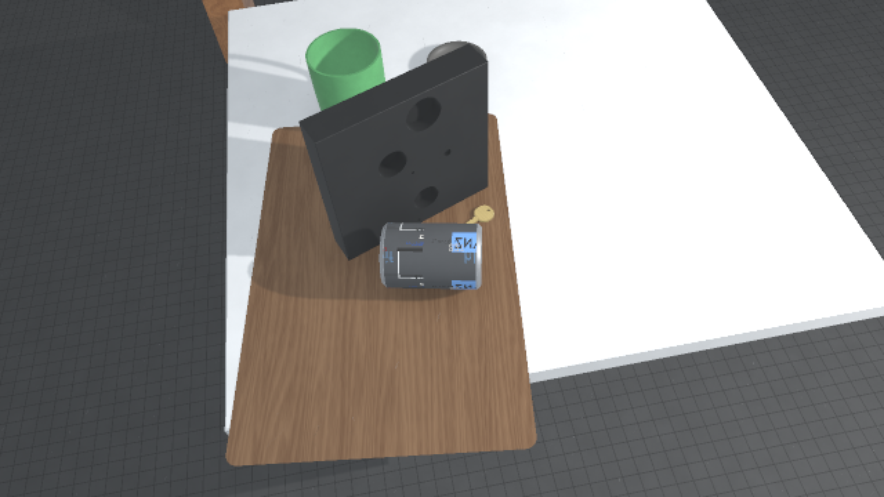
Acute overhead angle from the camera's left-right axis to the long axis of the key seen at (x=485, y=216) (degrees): 36°
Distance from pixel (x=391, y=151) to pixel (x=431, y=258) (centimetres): 12 cm
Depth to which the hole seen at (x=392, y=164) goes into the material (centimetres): 2 cm
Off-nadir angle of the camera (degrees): 35°
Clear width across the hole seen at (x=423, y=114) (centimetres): 4 cm
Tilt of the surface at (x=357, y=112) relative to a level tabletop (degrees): 0°
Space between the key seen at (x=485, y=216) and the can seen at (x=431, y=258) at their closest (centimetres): 4 cm
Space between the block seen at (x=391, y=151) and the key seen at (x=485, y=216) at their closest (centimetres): 2 cm
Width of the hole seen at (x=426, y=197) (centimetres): 3 cm
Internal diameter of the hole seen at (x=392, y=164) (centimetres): 4 cm
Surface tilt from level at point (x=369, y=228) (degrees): 90°
